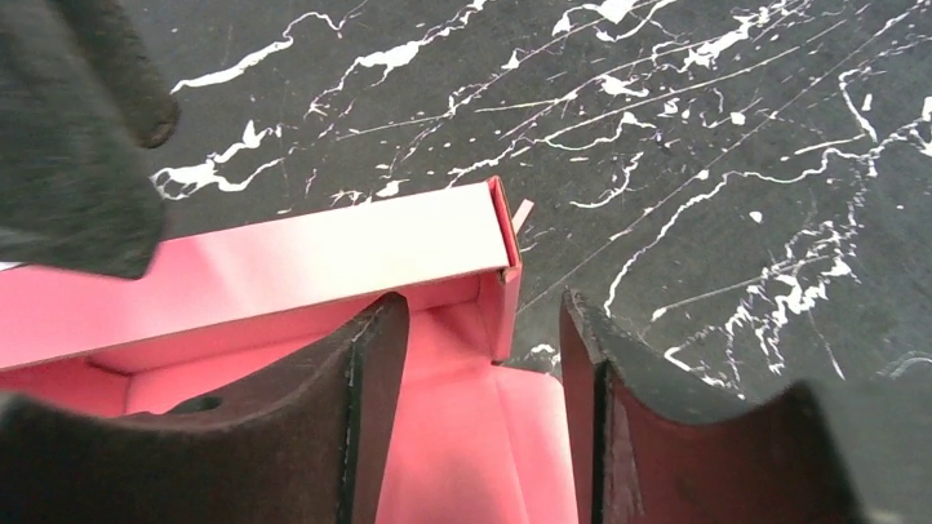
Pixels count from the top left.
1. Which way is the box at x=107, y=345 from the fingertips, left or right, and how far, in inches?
left 2.8
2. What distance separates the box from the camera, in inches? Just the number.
4.3
